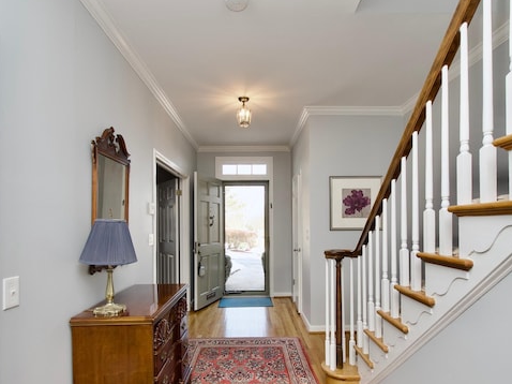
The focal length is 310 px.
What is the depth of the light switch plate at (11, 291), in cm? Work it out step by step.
Endpoints: (11, 276), (10, 309)
True size ~ 12.4 cm
Size in pixels = sqrt((11 - 10)**2 + (309 - 276)**2) = 33 px
Depth = focal length * true size / size in pixels = 310 * 12.4 / 33 = 116.5 cm
